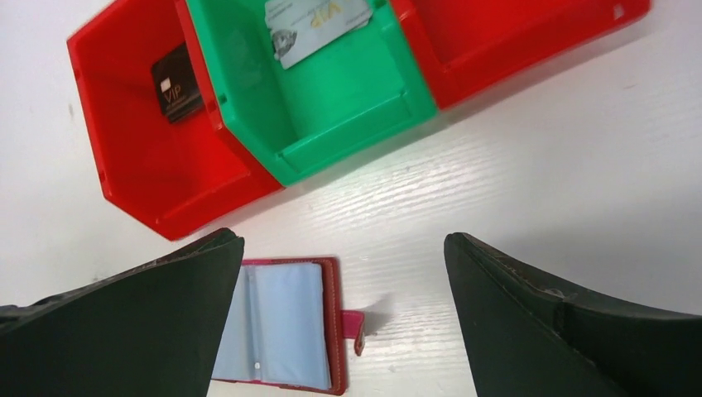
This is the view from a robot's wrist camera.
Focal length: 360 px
Q: Compute the norm of the vector from pixel (183, 80) to pixel (223, 81). (Unit: cm) Leave out the unit.
A: 11.8
Q: camera distance: pixel (183, 80) less than pixel (635, 66)?
A: no
Q: Checking: how far is pixel (377, 231) from my camera right now, in cm? Leave out the unit.
A: 26.7
Q: Using depth, how far is pixel (387, 86) from pixel (540, 251), in cm? Leave out the unit.
A: 15.4
Q: From where the camera stands, is pixel (223, 81) or pixel (348, 367) closer?
A: pixel (223, 81)
Q: Depth check: which is nearer the camera, pixel (540, 251) or pixel (387, 86)?
A: pixel (540, 251)
